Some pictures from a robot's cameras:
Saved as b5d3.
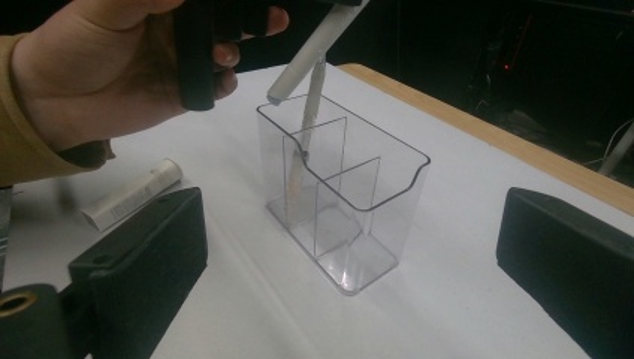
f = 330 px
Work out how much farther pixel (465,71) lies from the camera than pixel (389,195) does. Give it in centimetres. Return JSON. {"value_cm": 124.1}
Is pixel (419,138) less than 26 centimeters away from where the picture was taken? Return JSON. {"value": false}
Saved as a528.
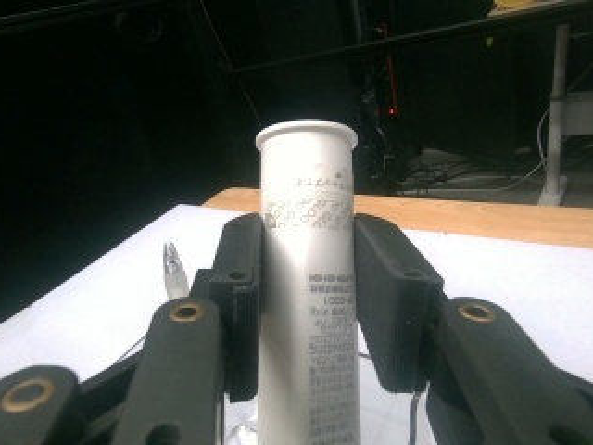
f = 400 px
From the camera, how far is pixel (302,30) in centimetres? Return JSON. {"value_cm": 133.4}
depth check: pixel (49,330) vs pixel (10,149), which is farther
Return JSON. {"value": "pixel (10,149)"}
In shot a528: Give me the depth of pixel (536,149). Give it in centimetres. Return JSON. {"value_cm": 164.7}
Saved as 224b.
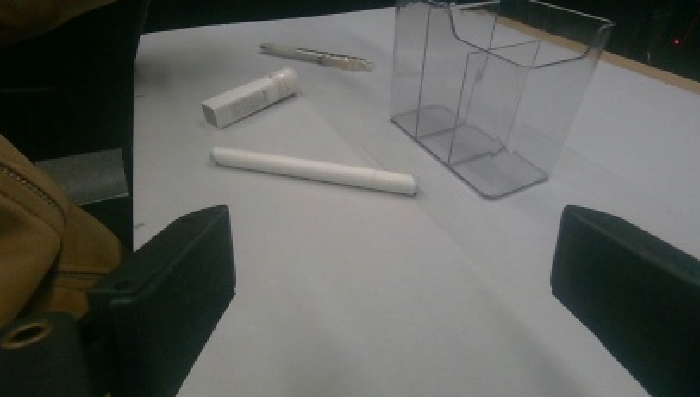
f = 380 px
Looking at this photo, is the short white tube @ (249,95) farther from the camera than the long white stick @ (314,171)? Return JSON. {"value": true}
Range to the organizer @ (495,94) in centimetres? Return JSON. {"value_cm": 20.5}
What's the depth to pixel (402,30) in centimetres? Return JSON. {"value_cm": 26.5}
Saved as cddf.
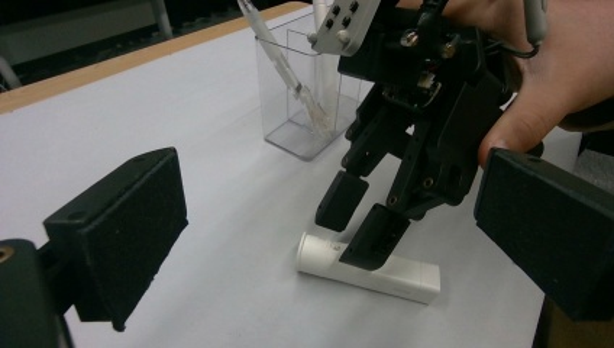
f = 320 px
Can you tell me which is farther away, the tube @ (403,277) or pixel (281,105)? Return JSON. {"value": "pixel (281,105)"}
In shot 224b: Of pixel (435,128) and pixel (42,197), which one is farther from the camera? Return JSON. {"value": "pixel (435,128)"}
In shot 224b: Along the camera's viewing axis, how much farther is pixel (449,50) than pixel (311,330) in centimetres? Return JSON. {"value_cm": 5.8}
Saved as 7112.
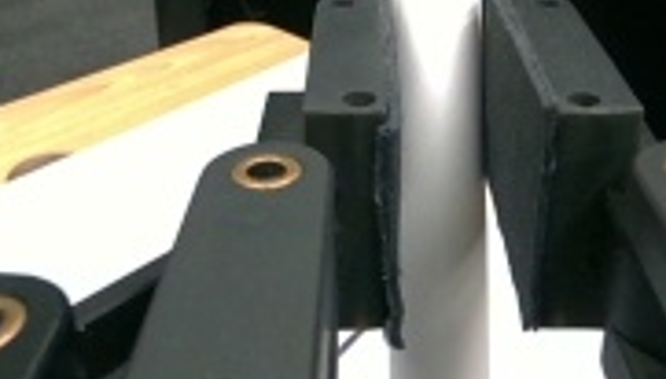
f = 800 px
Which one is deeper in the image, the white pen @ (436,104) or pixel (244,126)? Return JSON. {"value": "pixel (244,126)"}
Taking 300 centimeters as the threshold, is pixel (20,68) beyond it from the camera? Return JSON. {"value": false}
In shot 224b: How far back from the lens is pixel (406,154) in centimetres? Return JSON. {"value_cm": 28.2}
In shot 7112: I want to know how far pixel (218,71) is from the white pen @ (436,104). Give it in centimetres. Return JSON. {"value_cm": 47.4}
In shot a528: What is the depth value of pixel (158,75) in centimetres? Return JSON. {"value_cm": 121.1}
